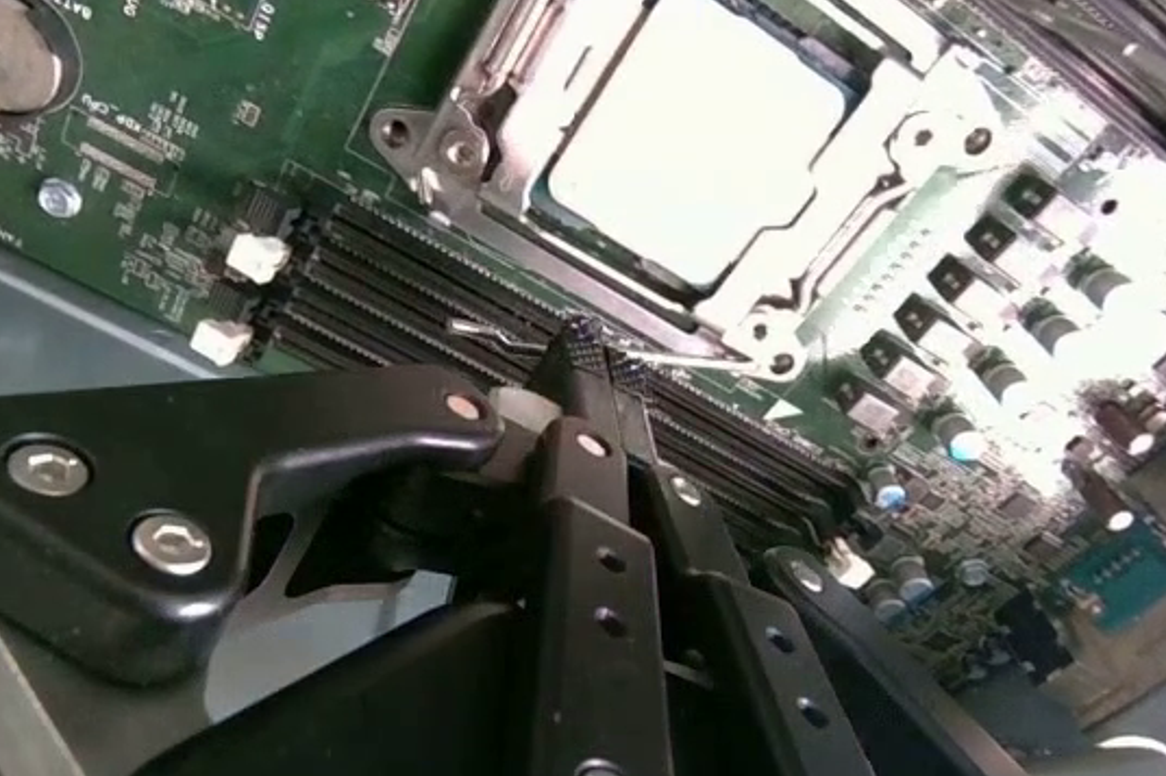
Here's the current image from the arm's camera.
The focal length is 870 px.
Q: Jaw opening for the cpu? Tell me briefly.
A: 4.3 centimetres
Q: I want to know how far the coin battery is from the camera. Answer in a sentence.
A: The camera is 15.0 centimetres from the coin battery.
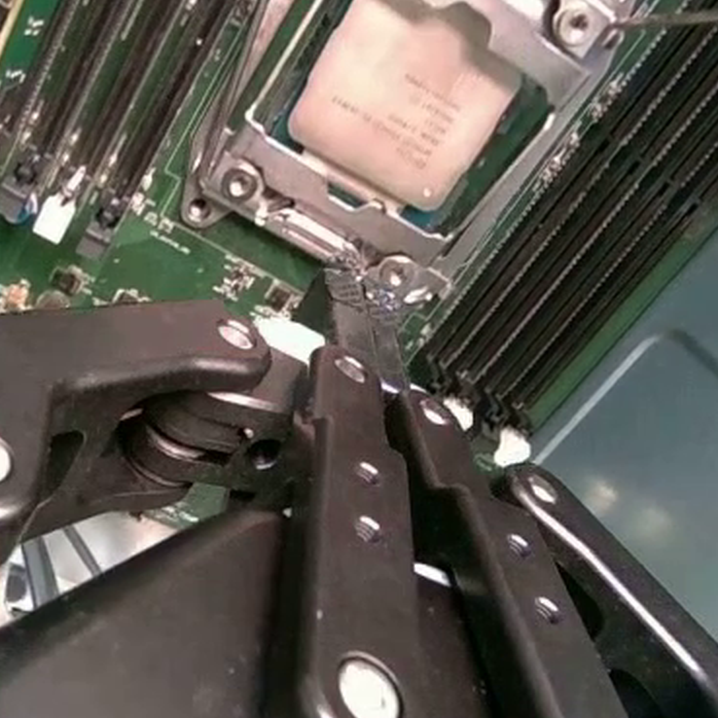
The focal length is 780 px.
Q: I want to know how far the cpu is from the camera. Answer in a sentence.
A: The camera is 17.4 centimetres from the cpu.
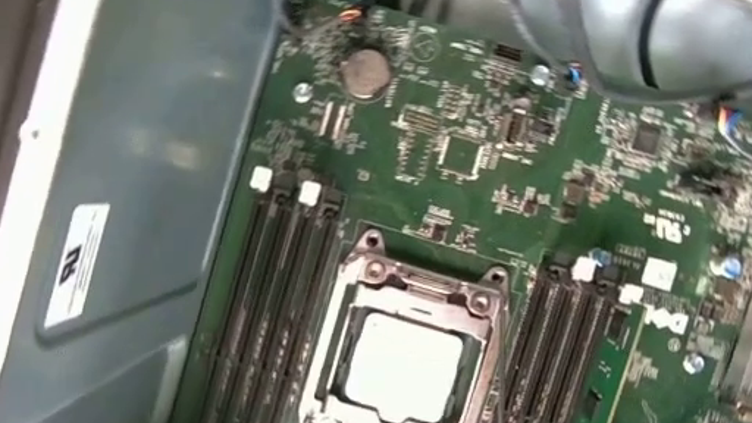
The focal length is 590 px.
Q: I want to know how far the cpu is from the camera. Answer in a sentence.
A: The camera is 24.4 centimetres from the cpu.
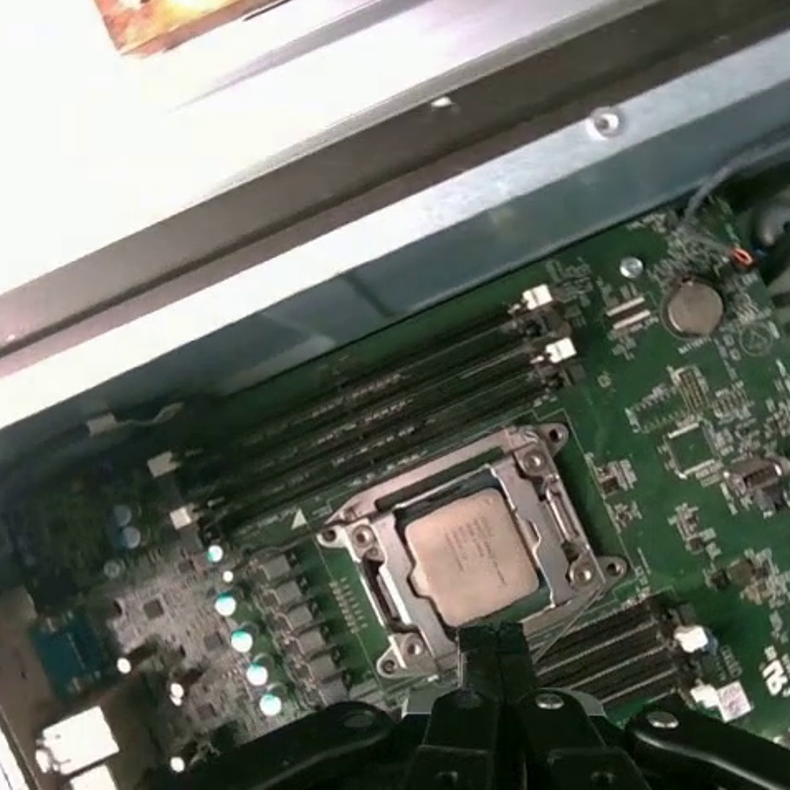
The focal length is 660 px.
Q: I want to know how far the green motherboard is from the camera. Answer in a sentence.
A: The camera is 25.0 centimetres from the green motherboard.
